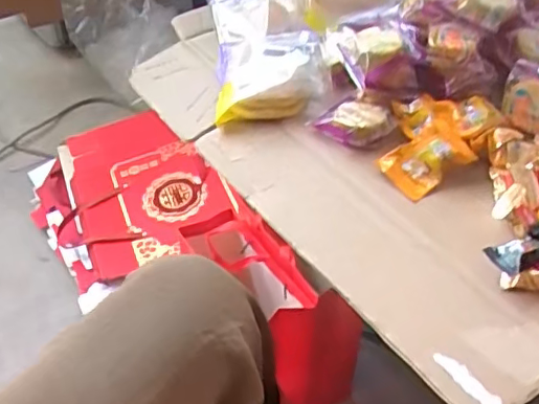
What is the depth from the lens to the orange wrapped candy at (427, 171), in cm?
45.9
